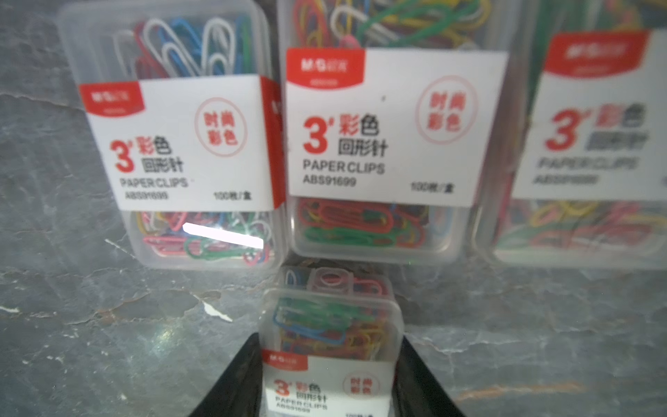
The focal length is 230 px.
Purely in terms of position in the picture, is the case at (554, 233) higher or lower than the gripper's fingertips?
Higher
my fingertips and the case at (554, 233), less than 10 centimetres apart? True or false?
True
